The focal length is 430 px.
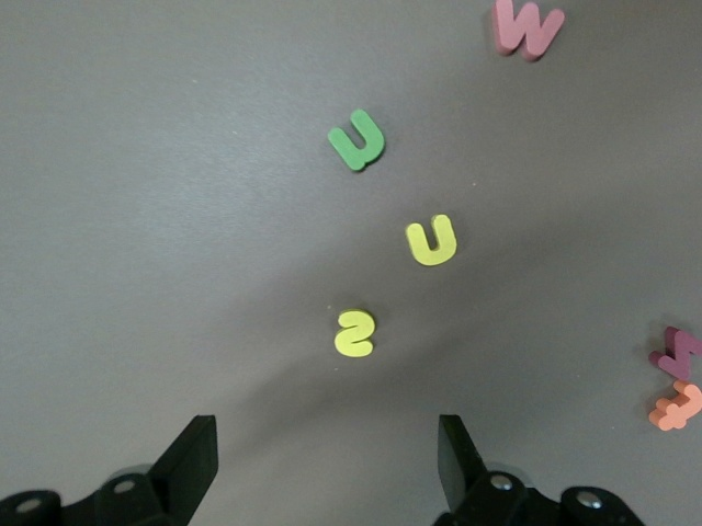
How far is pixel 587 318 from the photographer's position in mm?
235

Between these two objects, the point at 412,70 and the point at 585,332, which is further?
the point at 585,332

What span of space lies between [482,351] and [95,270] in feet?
0.69

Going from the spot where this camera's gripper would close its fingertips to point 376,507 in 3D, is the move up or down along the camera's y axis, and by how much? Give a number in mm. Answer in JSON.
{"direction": "down", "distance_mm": 75}

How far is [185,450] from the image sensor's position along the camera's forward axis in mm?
126

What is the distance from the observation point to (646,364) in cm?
24.1

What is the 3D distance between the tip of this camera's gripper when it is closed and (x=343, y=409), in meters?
0.07

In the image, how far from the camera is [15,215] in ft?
0.70

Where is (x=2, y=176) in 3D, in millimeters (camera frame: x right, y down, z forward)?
(-175, -45, 210)

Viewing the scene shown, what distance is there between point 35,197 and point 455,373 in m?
0.24

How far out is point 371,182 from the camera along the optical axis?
0.22 m

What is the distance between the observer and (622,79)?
8.74 inches

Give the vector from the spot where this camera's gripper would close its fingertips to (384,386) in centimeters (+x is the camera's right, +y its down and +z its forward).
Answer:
(2.7, 0.3, 6.9)

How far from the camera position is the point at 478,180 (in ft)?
0.73

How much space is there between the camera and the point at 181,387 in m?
0.23

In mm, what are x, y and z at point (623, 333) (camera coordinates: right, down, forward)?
(152, 37, 238)

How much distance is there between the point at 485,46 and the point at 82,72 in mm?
202

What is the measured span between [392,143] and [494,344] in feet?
0.40

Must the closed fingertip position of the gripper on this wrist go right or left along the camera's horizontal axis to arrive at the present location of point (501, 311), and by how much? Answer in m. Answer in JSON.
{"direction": "right", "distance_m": 0.091}

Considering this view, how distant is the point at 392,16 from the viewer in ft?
0.70

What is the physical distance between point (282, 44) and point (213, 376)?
0.17m

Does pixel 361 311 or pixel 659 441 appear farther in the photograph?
pixel 659 441

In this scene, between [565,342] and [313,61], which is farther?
[565,342]

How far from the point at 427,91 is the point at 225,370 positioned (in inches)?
7.12

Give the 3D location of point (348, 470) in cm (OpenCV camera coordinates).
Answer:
(-0.3, 11.4, 23.7)
